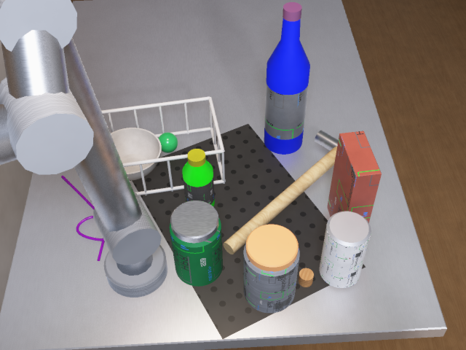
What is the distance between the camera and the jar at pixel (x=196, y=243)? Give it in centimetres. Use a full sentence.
The picture puts the jar at pixel (x=196, y=243) at a depth of 87.1 cm.
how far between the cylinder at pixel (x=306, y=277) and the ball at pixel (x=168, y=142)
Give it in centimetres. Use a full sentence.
A string stretched from the cylinder at pixel (x=306, y=277) to the ball at pixel (x=168, y=142) would measure 37.8 cm.
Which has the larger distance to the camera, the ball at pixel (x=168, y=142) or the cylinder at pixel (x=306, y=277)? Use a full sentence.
Between the ball at pixel (x=168, y=142) and the cylinder at pixel (x=306, y=277), the one lying at greater depth is the ball.
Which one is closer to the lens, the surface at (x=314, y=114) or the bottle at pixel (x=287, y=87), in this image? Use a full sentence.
The surface at (x=314, y=114) and the bottle at pixel (x=287, y=87) differ in depth, and the closer of them is the bottle at pixel (x=287, y=87).
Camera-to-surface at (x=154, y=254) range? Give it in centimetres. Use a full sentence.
From the lens, the surface at (x=154, y=254) is about 96.0 cm away.
